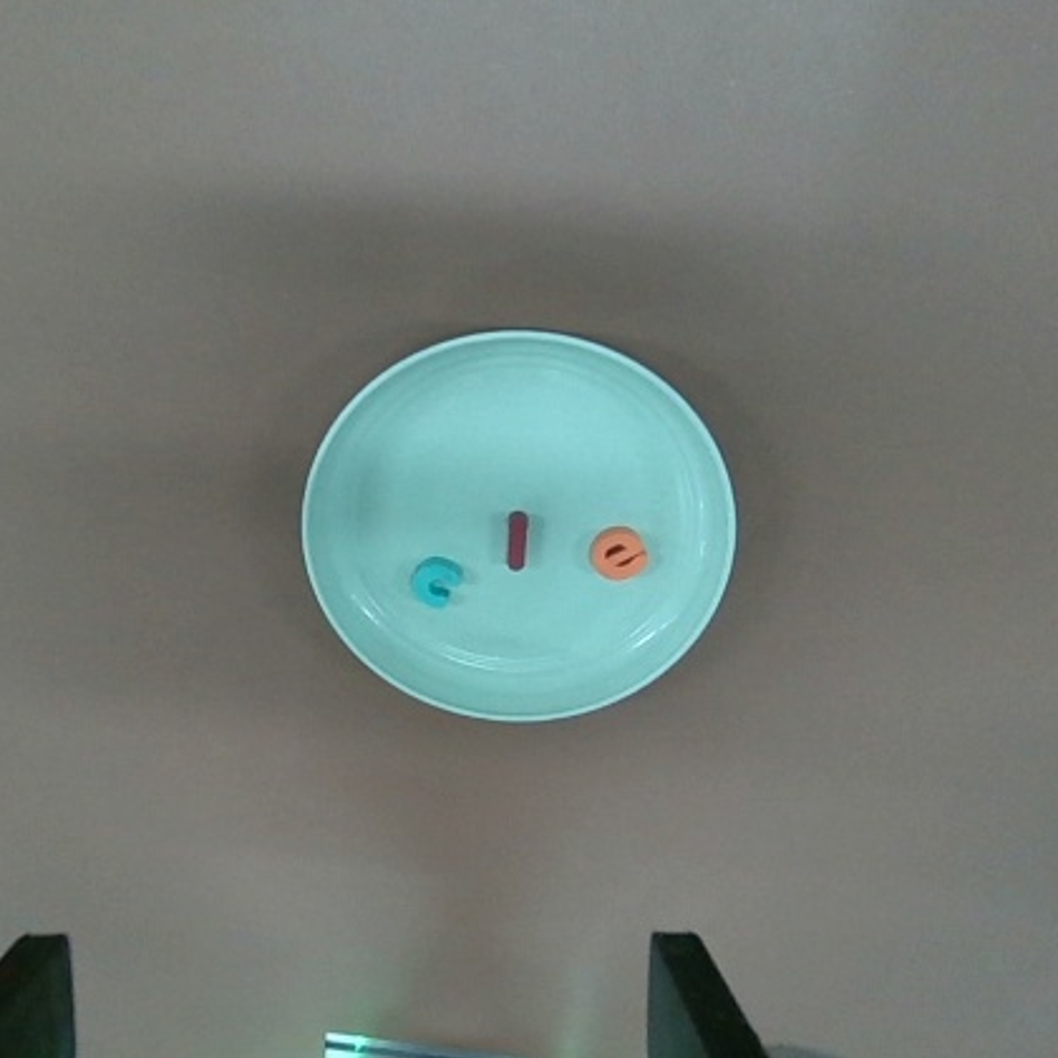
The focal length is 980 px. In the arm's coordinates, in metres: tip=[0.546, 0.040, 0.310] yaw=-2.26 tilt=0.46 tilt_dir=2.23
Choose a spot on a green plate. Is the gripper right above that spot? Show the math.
Green plate: pixel (494, 424)
Where the gripper would land: (472, 373)
Gap right in the image: about 0.010 m
Gap up in the image: about -0.025 m
Image right, in the arm's axes = (cos(yaw), sin(yaw)) = (cos(-2.26), sin(-2.26)) = (-0.636, -0.772)
Image up, in the arm's axes = (-sin(yaw), cos(yaw)) = (0.772, -0.636)
Move = gap right * image right + gap up * image up = 0.010 * (-0.636, -0.772) + (-0.025) * (0.772, -0.636) = (-0.026, 0.008) m
Goal = tip + move = (0.546, 0.040) + (-0.026, 0.008) = (0.520, 0.048) m
Length of the move = sqrt((-0.026)^2 + 0.008^2) = 0.027 m
Lined up (within 0.02 m)? 0.027 >= 0.02, so no
